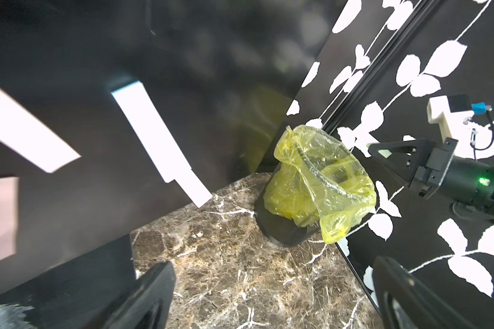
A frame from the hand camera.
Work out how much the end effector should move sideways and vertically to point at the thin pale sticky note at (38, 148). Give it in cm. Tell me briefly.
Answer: Shift it 14.9 cm left and 3.3 cm up.
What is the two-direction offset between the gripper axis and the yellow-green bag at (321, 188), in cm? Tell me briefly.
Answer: It's 10.9 cm right and 16.4 cm down.
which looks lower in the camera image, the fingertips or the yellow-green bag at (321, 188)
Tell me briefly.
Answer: The fingertips are lower in the camera image.
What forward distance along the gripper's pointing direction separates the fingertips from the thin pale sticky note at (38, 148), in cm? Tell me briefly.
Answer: Roughly 5.5 cm.
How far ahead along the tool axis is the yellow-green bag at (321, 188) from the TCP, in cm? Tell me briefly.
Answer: The yellow-green bag at (321, 188): 29.2 cm.
